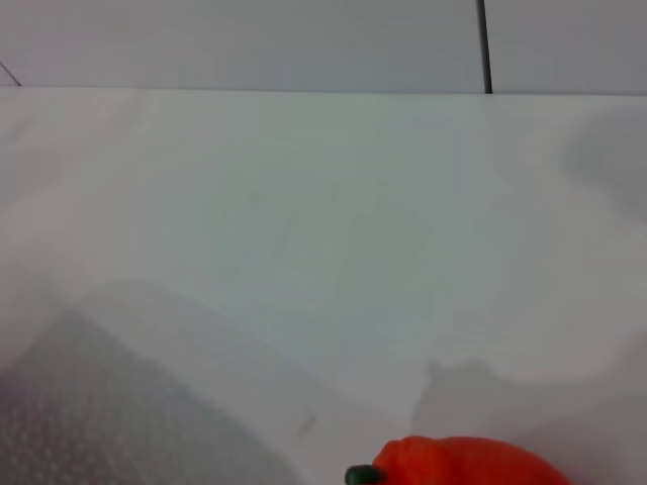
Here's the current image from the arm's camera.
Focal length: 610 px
### Distance of point [564, 299] from the lens?
about 280 millimetres

### How far back from the lens is point [357, 451]?
about 269 millimetres

### Taking 160 millimetres as the threshold, is point [278, 251] beyond it from the camera?
yes

### Depth reading at point [478, 67]?
about 359 millimetres

### Point [435, 27] is how far from the camera?
about 344 millimetres

### Distance between point [478, 67] and point [564, 299] please
about 152 millimetres

### What's the range from the camera to point [49, 405]?
about 345 millimetres

